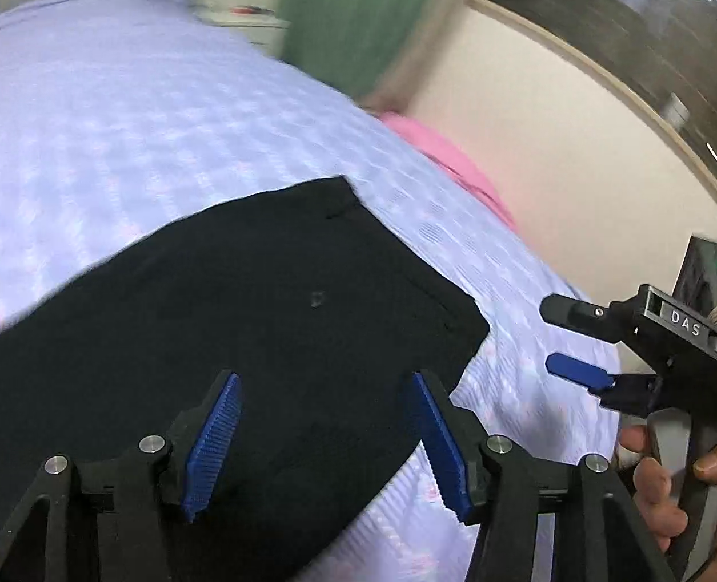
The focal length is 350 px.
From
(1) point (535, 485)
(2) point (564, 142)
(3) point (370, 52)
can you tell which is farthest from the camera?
(3) point (370, 52)

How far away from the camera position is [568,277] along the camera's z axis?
1.230m

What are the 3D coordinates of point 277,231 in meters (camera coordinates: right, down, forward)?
(-0.075, -0.056, 0.318)

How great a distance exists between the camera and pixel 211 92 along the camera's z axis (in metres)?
0.508

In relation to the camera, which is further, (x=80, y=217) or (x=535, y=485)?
(x=80, y=217)

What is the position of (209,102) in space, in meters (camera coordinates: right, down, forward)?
(-0.240, -0.315, 0.482)

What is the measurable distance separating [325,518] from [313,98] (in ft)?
2.263

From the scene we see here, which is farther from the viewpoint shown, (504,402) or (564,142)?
(564,142)

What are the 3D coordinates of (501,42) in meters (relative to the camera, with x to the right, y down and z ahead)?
(0.574, -0.939, 1.012)

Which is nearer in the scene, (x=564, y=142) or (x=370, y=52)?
(x=564, y=142)

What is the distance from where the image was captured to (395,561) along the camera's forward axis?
199 mm

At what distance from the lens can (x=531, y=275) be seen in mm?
505

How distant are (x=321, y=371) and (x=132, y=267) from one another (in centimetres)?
18.2

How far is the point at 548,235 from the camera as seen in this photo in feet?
4.056

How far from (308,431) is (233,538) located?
92 millimetres

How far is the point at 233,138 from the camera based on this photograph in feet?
1.419

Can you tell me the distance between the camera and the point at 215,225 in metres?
0.307

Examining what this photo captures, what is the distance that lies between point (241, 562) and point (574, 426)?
38.9cm

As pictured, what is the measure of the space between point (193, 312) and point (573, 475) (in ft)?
0.846

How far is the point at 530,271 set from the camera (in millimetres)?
511

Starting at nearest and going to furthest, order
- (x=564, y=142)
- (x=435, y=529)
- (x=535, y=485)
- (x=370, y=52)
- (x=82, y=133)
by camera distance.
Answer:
(x=535, y=485) → (x=435, y=529) → (x=82, y=133) → (x=564, y=142) → (x=370, y=52)

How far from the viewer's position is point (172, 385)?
0.692ft

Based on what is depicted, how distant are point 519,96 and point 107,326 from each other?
141.0 cm
